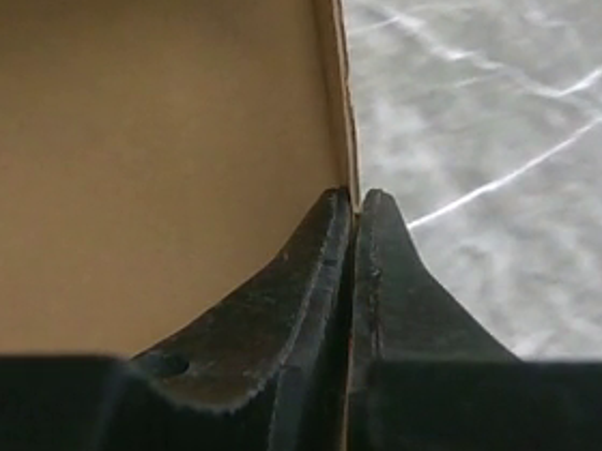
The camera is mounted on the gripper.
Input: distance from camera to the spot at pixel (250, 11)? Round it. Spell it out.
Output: sixteen centimetres
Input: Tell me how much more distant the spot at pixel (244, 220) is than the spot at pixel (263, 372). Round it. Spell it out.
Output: nine centimetres
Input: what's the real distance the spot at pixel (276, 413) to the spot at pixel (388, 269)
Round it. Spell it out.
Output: five centimetres
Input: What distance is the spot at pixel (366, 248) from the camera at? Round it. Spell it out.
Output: eleven centimetres
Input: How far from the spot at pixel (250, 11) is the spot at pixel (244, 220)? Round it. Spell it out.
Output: four centimetres
